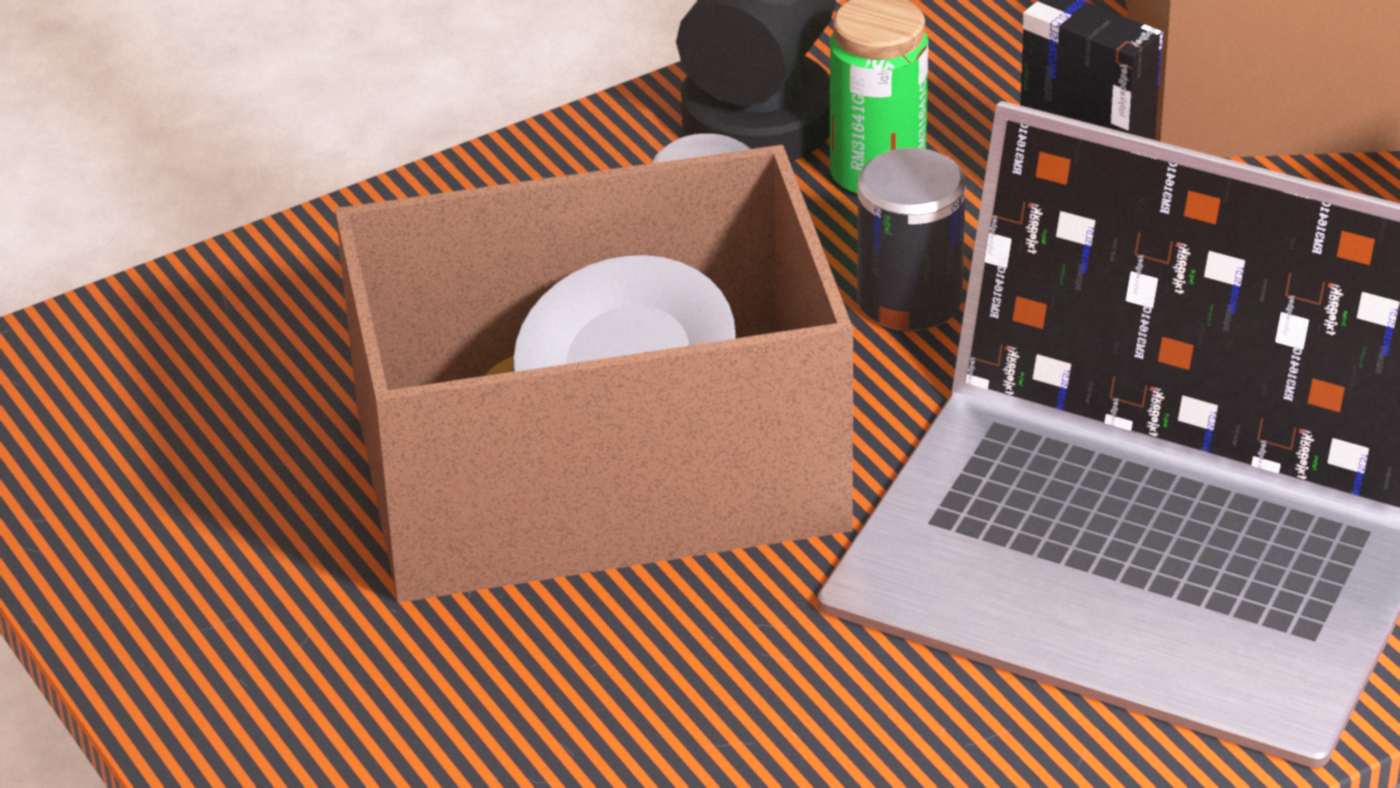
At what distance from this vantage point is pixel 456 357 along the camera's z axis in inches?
97.34

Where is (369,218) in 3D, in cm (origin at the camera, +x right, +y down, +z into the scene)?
(-21.6, -11.5, 238.4)

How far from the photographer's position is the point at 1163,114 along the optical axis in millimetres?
2660

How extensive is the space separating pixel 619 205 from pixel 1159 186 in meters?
0.36

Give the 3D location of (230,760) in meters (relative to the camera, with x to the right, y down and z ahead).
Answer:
(-0.288, 0.225, 2.237)

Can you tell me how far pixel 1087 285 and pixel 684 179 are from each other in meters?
0.28

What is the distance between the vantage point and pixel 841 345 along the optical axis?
2.28 meters

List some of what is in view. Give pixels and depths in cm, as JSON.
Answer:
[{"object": "laptop", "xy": [1158, 442], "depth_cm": 241.7}]

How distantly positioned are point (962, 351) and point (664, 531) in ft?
0.84

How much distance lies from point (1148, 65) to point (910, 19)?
18.5cm

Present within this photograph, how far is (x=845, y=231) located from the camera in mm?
2629

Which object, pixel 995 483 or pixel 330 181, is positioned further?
pixel 330 181

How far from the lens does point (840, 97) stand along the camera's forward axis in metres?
2.61

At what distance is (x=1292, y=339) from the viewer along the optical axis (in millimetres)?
2351

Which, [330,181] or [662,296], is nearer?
[662,296]

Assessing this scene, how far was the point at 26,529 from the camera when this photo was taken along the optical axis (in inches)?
94.64

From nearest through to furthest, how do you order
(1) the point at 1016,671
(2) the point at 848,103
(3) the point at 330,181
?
(1) the point at 1016,671 → (2) the point at 848,103 → (3) the point at 330,181

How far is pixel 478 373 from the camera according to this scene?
248.5 cm
